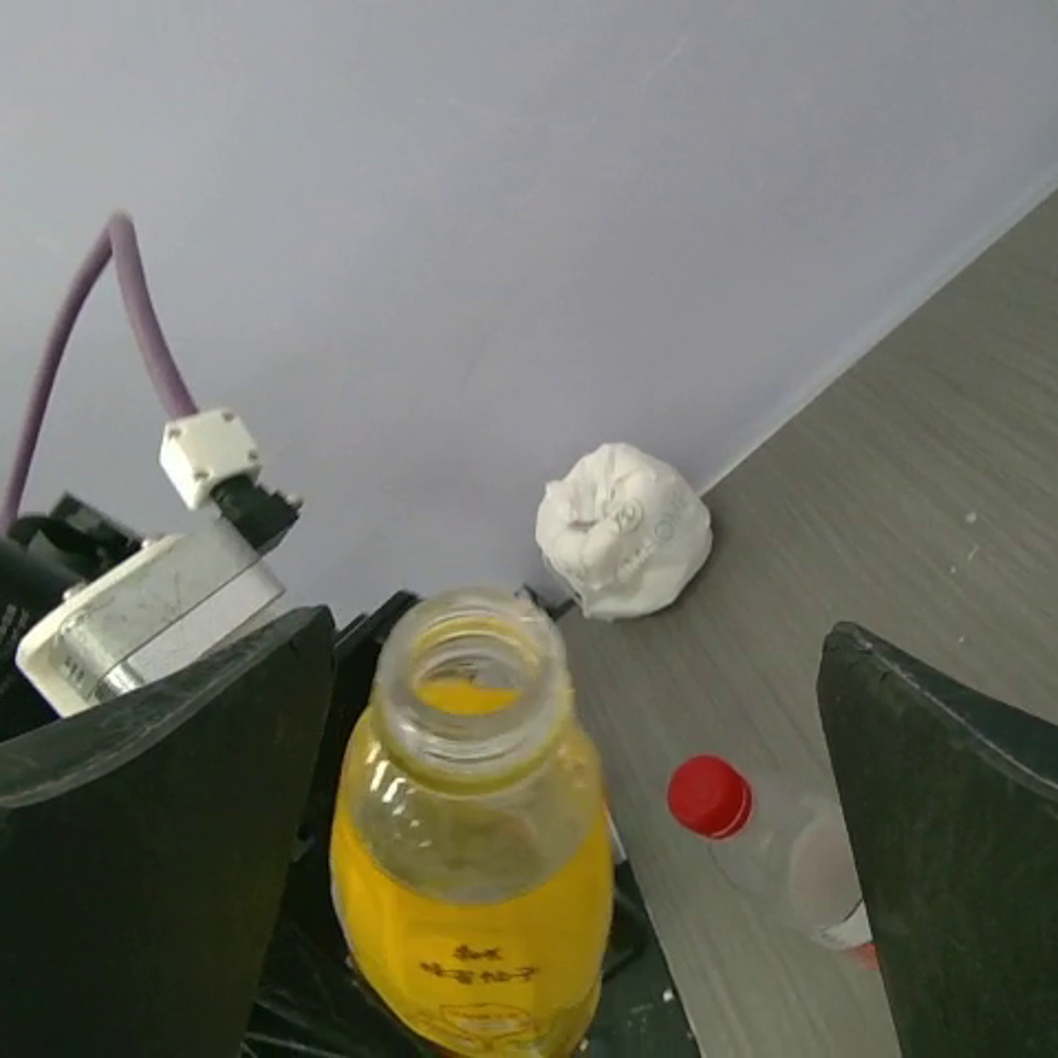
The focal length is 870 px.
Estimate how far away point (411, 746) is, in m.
0.13
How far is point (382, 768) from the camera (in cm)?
14.1
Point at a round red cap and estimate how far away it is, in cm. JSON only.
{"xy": [710, 796], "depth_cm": 35.1}
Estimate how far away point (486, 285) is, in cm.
72.7
